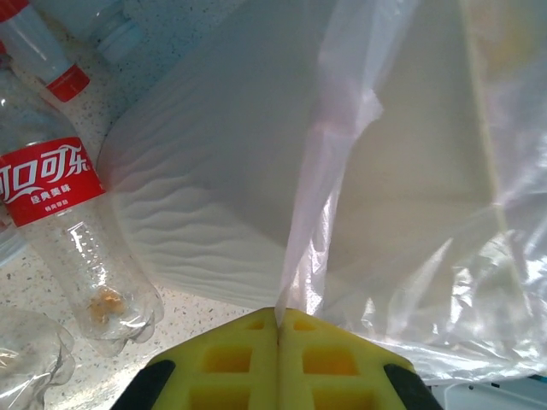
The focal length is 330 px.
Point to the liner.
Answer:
(401,222)

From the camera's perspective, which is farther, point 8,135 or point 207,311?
point 207,311

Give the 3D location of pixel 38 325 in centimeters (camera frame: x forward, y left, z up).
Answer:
(25.1, 17.9, -9.2)

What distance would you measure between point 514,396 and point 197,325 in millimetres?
362

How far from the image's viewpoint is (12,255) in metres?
0.22

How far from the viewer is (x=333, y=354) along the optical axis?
0.07 meters

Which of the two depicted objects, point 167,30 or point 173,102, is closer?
point 173,102

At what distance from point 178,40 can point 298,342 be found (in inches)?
15.55

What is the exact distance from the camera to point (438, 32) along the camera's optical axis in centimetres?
7.9

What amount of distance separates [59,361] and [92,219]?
0.12m

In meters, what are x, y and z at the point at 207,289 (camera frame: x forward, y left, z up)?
(0.233, 0.046, -0.059)

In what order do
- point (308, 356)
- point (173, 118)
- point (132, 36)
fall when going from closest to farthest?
1. point (308, 356)
2. point (173, 118)
3. point (132, 36)

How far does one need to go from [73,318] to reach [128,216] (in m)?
0.10

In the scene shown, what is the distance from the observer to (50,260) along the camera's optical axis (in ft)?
0.77

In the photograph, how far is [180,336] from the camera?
336 millimetres

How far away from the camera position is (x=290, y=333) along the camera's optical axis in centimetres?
7.4

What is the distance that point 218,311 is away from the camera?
37.4 centimetres

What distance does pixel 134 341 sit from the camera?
0.914 ft
